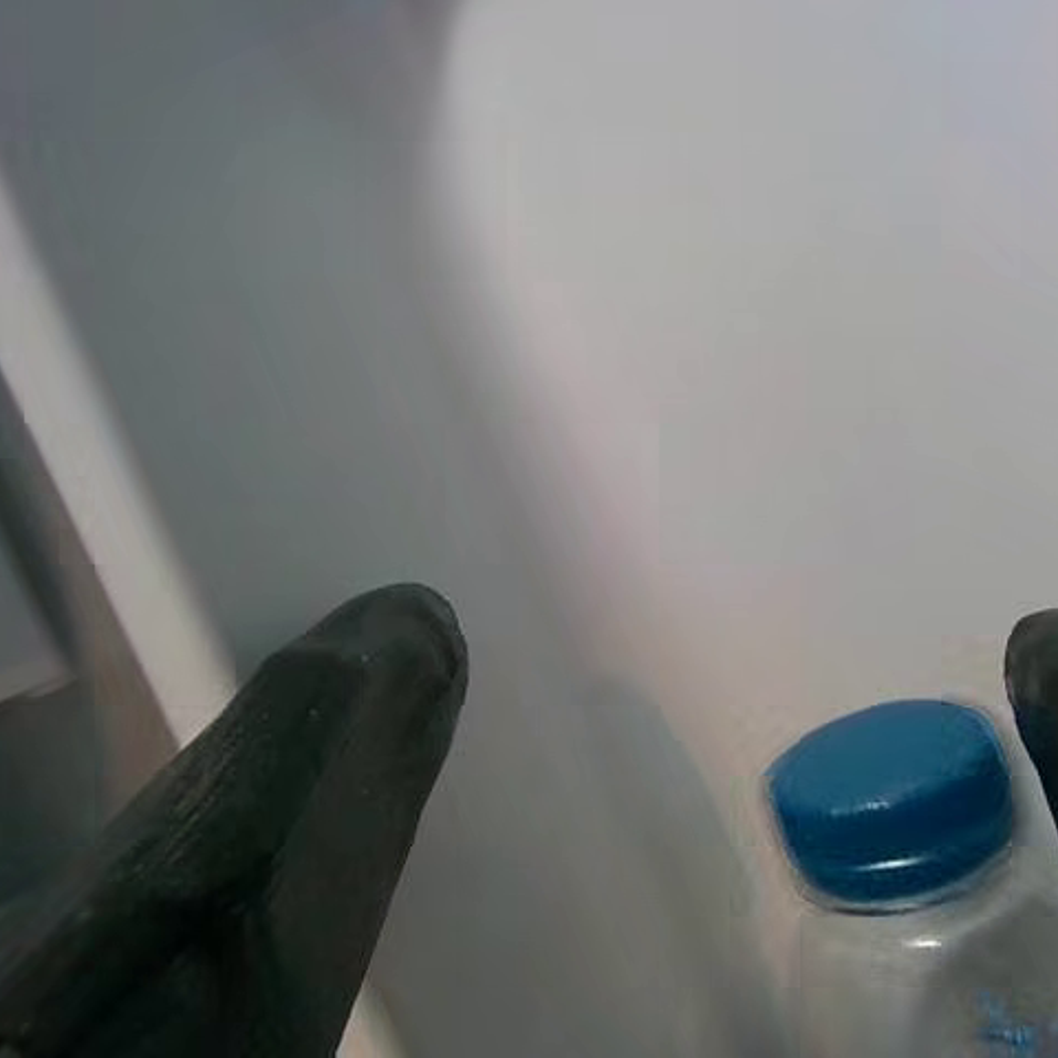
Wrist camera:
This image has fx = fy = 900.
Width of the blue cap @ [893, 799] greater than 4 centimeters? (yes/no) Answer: no
